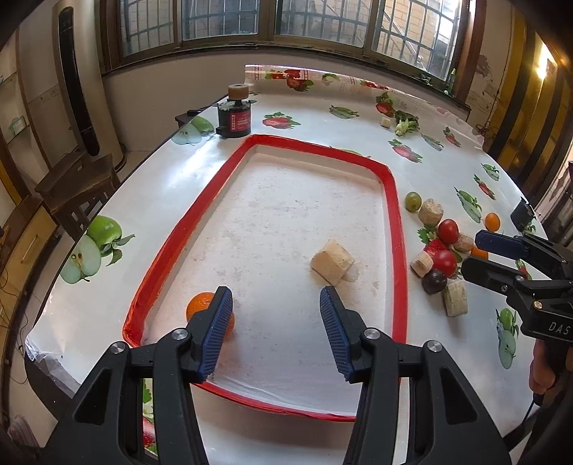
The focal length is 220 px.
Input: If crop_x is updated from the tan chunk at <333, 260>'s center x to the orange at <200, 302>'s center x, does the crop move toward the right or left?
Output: left
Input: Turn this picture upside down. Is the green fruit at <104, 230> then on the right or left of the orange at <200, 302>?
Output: right
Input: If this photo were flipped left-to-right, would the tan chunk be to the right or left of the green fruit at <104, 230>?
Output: left
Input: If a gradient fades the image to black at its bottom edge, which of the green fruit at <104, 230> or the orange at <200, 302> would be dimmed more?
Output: the orange
